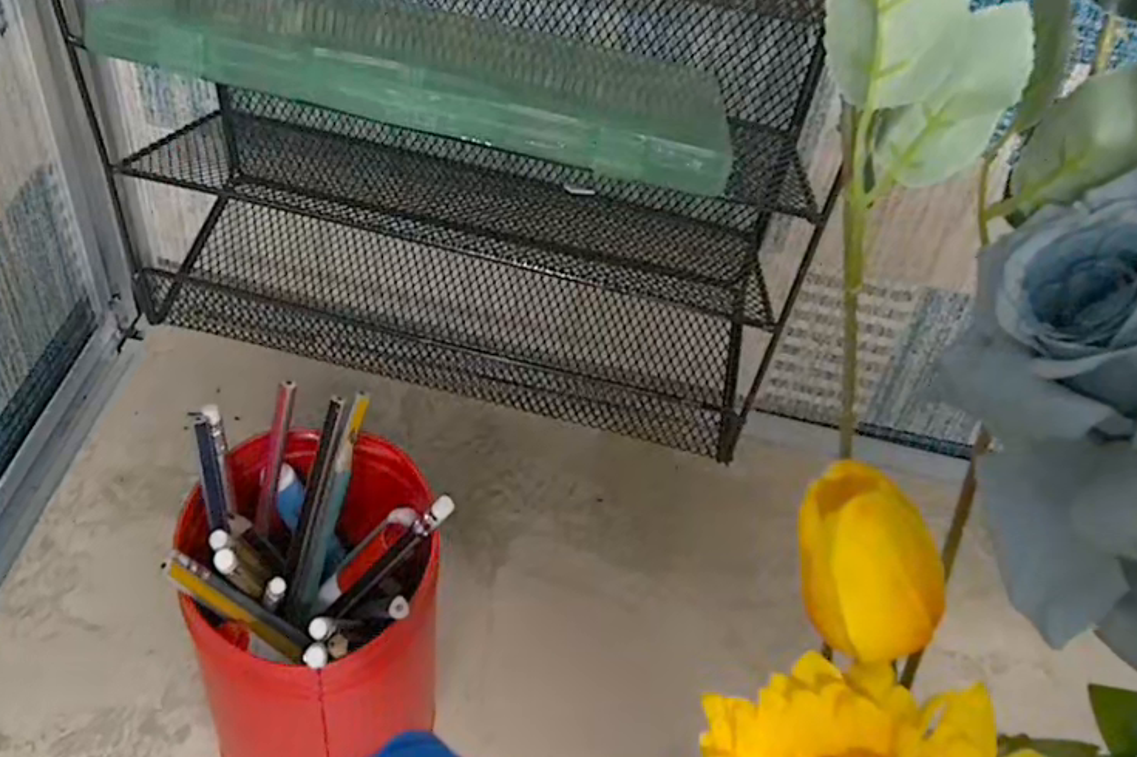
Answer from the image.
To reach the red pen cup at pixel (298, 725), which way would the yellow tulip bud at pixel (865, 539) need to slide across the image, right or left?
left
Relative to the photo, should the red pen cup at pixel (298, 725) be pushed down or up so it arrives at the yellow tulip bud at pixel (865, 539)?
up
to bring the yellow tulip bud at pixel (865, 539) to the red pen cup at pixel (298, 725), closer to camera or farther from camera?
farther
Do you think the yellow tulip bud at pixel (865, 539) is narrow enough for the gripper fingers if they open to 6 cm? Reply YES or NO.
YES.
